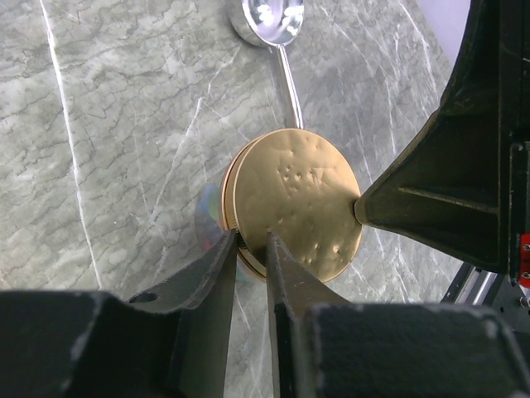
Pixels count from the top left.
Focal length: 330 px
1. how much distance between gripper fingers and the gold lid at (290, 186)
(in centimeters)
Roughly 3.5 centimeters.
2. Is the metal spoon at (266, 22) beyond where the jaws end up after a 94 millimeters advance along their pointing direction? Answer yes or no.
Yes.
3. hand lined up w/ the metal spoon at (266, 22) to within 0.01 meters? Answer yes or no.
No.
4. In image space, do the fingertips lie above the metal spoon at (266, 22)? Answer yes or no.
No.
